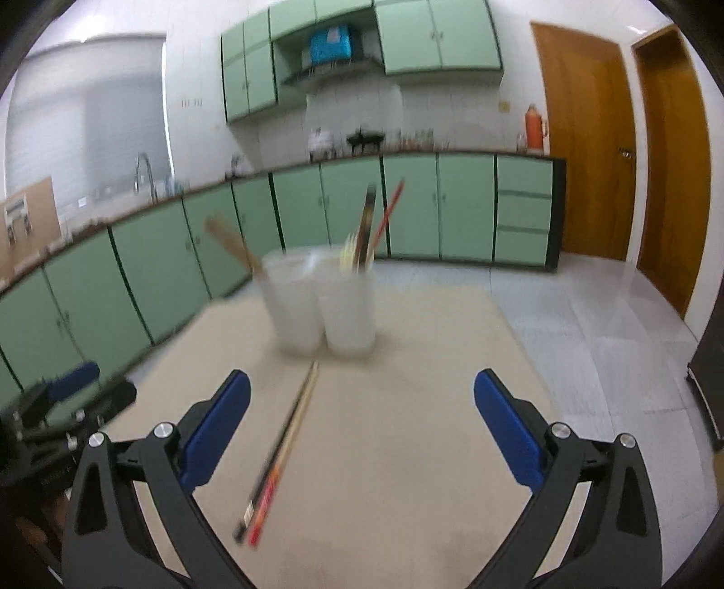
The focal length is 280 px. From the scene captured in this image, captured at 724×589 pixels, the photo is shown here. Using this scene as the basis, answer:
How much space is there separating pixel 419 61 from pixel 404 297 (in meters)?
1.73

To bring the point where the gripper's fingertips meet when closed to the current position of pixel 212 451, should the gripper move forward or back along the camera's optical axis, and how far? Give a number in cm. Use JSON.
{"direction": "back", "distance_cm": 5.9}

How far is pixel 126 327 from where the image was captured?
106.1cm

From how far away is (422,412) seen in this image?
0.27m

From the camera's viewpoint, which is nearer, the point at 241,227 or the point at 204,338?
the point at 204,338

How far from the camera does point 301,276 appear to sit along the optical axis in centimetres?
31.5

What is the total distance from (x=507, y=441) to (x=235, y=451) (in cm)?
26.4

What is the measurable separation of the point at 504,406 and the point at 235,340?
420 millimetres

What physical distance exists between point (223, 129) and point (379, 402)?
2.70 m

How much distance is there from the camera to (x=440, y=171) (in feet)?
5.03

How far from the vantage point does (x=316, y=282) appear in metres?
0.32

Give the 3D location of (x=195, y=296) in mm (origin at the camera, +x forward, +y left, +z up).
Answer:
(1471, 1015, 1)

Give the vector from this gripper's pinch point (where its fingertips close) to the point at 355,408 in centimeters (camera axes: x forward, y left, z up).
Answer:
(15.2, 0.9, -8.2)

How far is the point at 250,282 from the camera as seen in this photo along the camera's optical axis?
6.398 feet

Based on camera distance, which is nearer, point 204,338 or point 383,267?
point 204,338

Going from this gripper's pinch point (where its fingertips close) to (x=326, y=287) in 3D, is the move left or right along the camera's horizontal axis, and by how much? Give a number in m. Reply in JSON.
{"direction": "left", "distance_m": 0.042}

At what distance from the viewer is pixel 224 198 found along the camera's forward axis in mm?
1607

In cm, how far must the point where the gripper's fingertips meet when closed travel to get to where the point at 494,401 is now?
6.2

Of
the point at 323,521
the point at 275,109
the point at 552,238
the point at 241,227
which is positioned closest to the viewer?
the point at 323,521

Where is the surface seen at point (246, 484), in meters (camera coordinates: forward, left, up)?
(0.199, 0.108, -0.174)

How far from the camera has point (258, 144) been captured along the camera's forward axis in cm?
241.0

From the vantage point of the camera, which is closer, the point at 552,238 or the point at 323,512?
the point at 323,512

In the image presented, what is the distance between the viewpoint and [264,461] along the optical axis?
22.3 cm

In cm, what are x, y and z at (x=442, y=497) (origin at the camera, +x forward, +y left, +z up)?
(17.9, -6.5, -16.5)

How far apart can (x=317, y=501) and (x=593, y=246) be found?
2.60m

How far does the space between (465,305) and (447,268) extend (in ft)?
4.69

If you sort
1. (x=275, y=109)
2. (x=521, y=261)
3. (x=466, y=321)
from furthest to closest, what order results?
(x=275, y=109)
(x=521, y=261)
(x=466, y=321)
